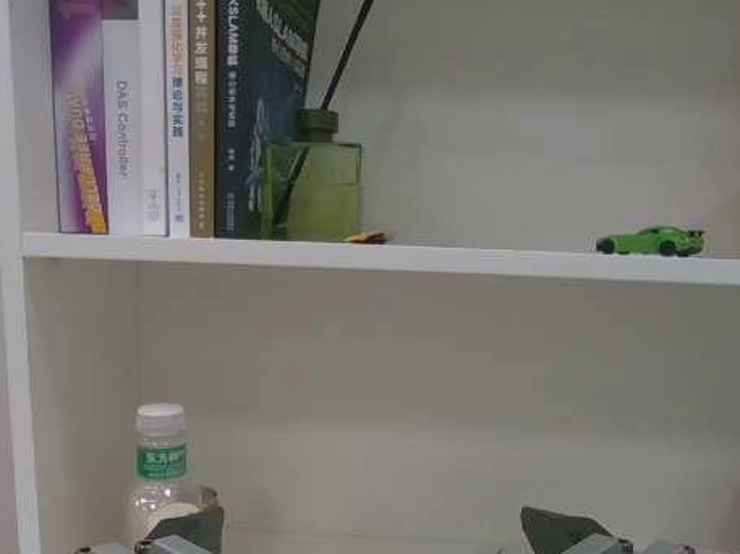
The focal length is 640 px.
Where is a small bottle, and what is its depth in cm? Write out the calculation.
Pixel: (311, 190)
Edge pixels: (266, 174), (360, 174)
Size in the image = 360 - 266 = 94 px
Real size ≈ 8.6 cm
Distance = focal length * real size / size in the image = 640 * 8.6 / 94 = 58.6 cm
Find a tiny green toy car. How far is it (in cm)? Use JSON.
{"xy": [671, 242], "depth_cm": 50.3}
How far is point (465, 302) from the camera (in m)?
0.713
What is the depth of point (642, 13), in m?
0.645
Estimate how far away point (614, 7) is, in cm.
64.5
